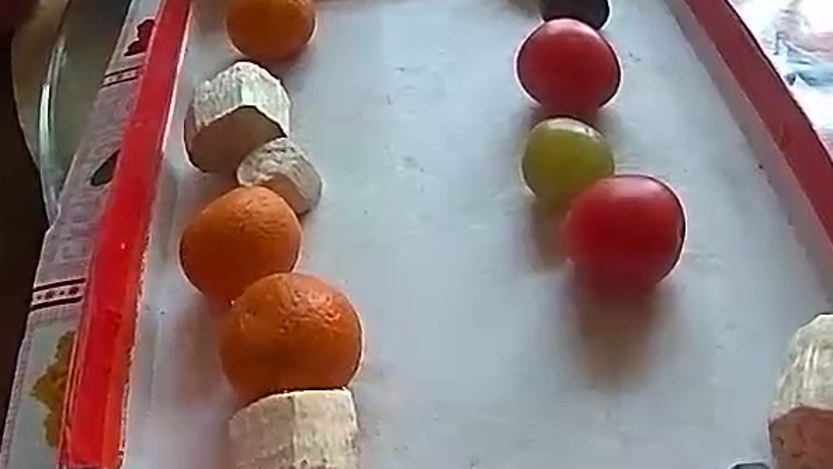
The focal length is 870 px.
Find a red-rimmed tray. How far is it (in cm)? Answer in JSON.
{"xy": [542, 428], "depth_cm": 21.0}
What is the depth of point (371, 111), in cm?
30.7
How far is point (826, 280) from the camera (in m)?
0.222
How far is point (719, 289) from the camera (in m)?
0.231
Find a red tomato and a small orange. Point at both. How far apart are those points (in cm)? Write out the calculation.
Red tomato: at (620, 226), depth ≈ 22.0 cm
Small orange: at (246, 239), depth ≈ 23.5 cm
Offset in the image plane ≈ 10.0 cm
Depth offset = 23.5 - 22.0 = 1.5 cm
Total distance = sqrt(offset in the image plane^2 + depth offset^2) = sqrt(10.0^2 + 1.5^2) = 10.1 cm
